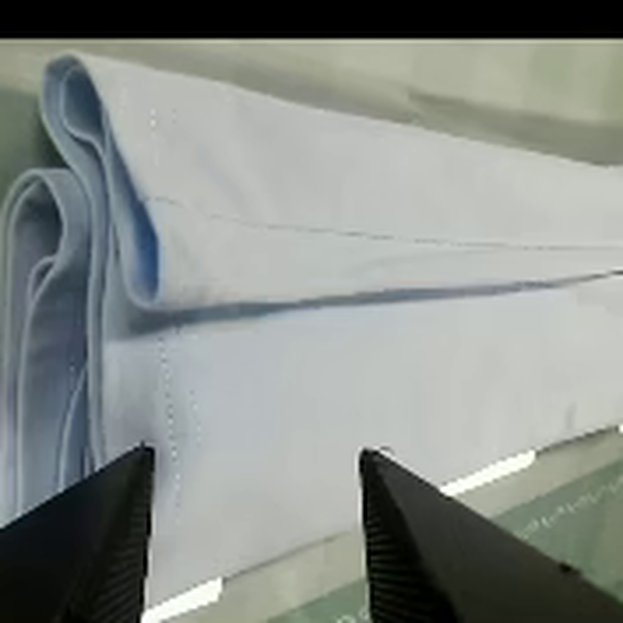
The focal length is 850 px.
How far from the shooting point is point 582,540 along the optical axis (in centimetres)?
50.3

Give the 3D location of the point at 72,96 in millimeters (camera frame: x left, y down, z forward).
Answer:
(48, -43, 169)

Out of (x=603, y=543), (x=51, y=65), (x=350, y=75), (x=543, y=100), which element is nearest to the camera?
(x=51, y=65)

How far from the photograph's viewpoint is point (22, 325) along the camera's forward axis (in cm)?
17.5

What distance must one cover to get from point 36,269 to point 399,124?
0.127 metres

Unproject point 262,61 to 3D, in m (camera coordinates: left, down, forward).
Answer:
(0.012, -0.063, 0.215)

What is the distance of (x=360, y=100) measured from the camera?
0.249 meters

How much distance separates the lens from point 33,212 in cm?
17.1

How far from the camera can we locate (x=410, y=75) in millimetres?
266

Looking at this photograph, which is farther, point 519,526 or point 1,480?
point 519,526

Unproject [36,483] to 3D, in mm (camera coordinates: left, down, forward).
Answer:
(61, 38, 183)

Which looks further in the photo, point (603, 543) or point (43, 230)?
point (603, 543)

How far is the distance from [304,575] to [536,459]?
7.08 inches

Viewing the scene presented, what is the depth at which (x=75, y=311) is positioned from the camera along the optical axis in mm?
180

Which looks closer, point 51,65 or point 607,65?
point 51,65

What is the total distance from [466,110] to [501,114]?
0.026m

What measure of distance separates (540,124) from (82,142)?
22.2cm

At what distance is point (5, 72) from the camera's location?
6.38 inches

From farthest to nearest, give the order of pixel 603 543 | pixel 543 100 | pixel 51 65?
pixel 603 543
pixel 543 100
pixel 51 65

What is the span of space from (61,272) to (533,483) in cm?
31.2

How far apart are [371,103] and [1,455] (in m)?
0.146

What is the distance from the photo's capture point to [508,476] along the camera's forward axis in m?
0.396

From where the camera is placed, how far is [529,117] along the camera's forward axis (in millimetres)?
334
